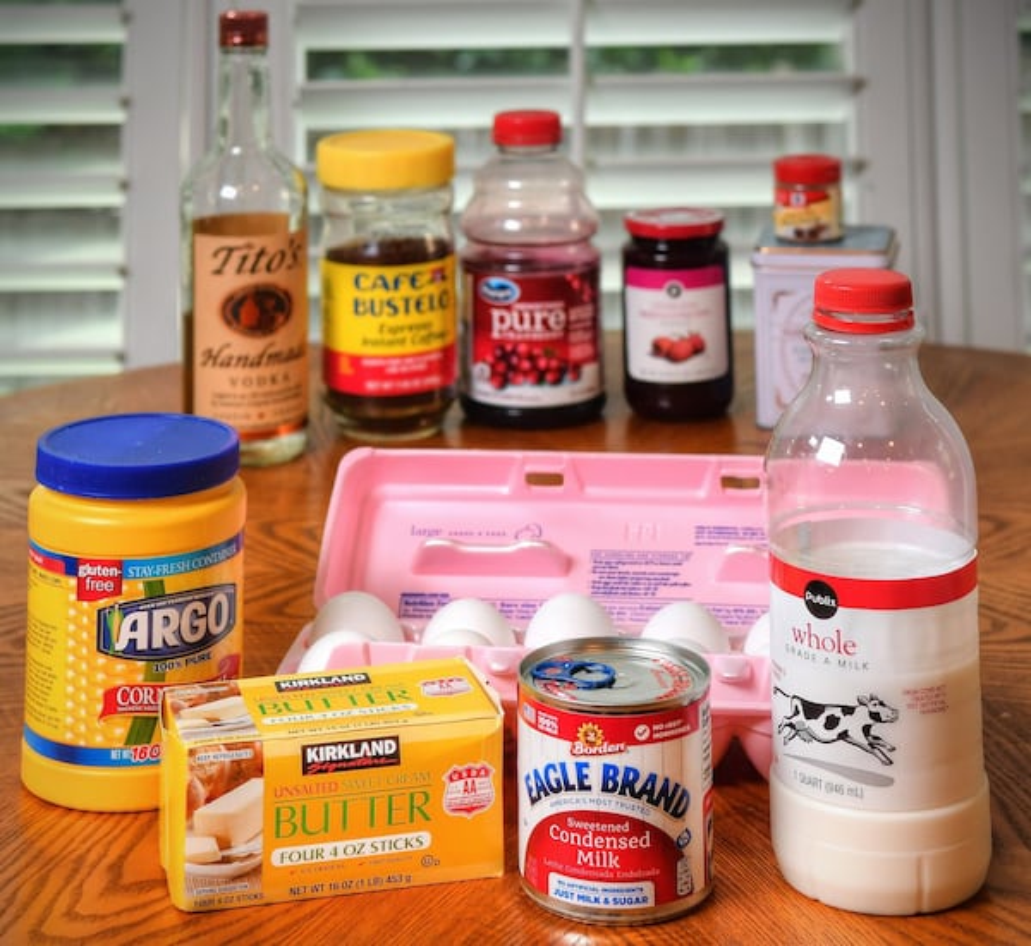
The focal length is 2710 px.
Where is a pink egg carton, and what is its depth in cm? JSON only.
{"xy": [552, 555], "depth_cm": 134.0}
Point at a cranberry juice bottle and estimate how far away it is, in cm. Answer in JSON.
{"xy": [530, 284], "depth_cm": 167.3}
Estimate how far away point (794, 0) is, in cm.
228.1
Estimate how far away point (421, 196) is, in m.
1.689
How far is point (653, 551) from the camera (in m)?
1.341
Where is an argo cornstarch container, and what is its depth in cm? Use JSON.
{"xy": [126, 596], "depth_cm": 108.6}
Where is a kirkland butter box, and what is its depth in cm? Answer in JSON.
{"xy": [332, 785], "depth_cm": 103.5}
